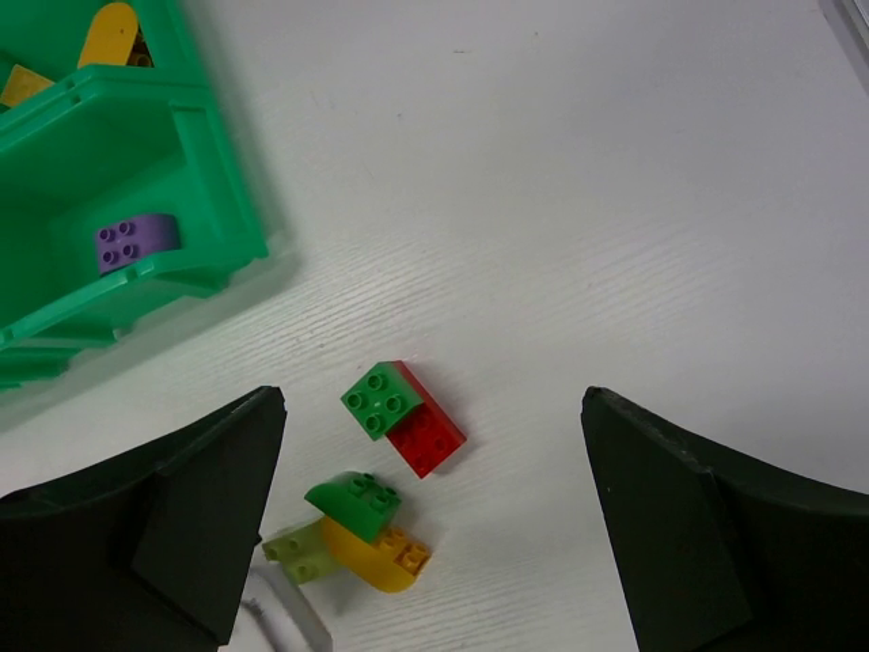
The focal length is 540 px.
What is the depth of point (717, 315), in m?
0.284
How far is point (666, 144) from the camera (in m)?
0.294
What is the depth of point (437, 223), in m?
0.327
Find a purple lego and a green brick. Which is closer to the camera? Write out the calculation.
Purple lego: at (140, 237), depth ≈ 35.7 cm
Green brick: at (382, 400), depth ≈ 29.2 cm
Depths: 29.2 < 35.7
Answer: green brick
